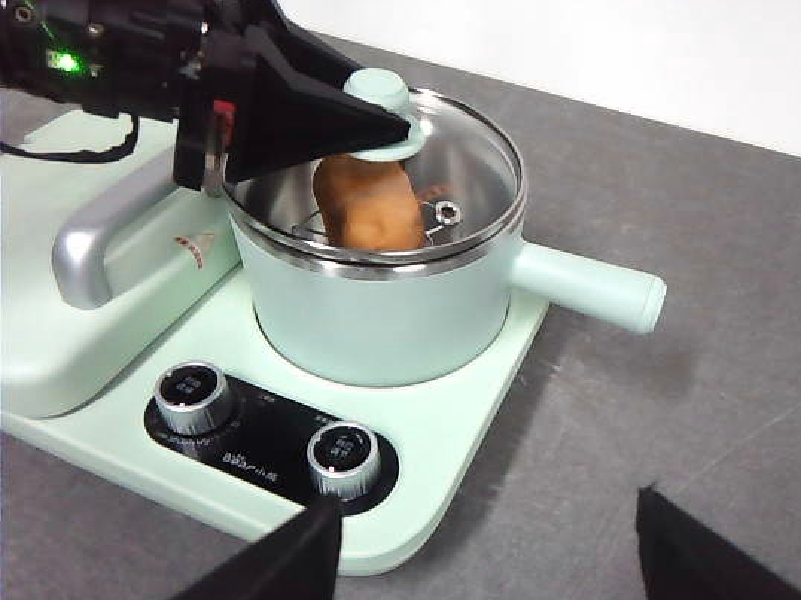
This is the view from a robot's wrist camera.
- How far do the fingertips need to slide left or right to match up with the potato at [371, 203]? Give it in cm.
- For the potato at [371, 203]: 6.1 cm to the left.
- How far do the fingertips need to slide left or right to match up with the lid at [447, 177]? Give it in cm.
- For the lid at [447, 177]: 2.4 cm to the left.
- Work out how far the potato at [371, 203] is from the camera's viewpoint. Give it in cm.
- The potato at [371, 203] sits about 34.9 cm away.
